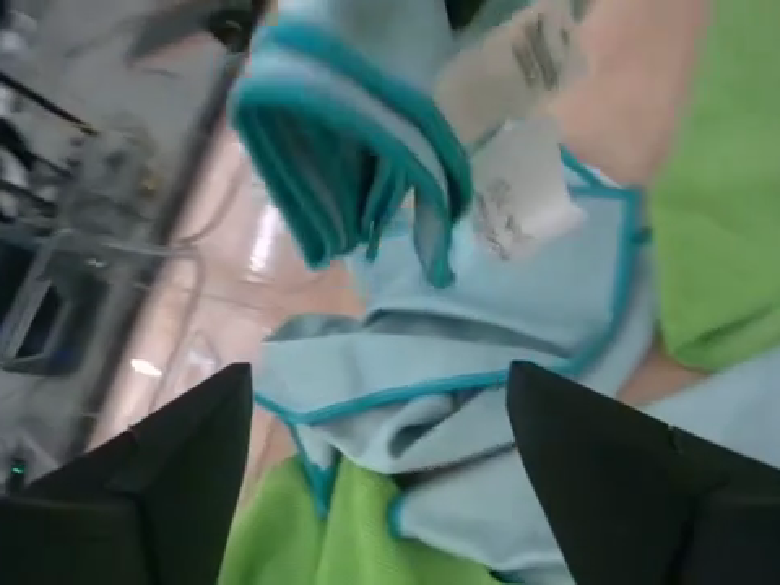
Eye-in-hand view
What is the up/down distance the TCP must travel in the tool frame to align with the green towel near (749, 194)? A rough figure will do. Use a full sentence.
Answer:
In the gripper's own frame, the green towel near (749, 194)'s up/down displacement from the approach line is 2 cm up.
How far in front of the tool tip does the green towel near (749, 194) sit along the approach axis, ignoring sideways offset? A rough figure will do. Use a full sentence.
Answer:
Depth-wise, along the approach, the green towel near (749, 194) lies in front of the fingers by 12 cm.
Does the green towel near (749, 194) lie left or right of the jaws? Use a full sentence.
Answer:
Aligning the TCP with the green towel near (749, 194) requires a shift to the right.
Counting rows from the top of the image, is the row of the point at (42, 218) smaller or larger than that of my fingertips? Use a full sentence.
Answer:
The row number is smaller for the point at (42, 218).
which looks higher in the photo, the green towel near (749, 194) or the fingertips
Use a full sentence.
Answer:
In the photo, the green towel near (749, 194) appears higher than the fingertips.
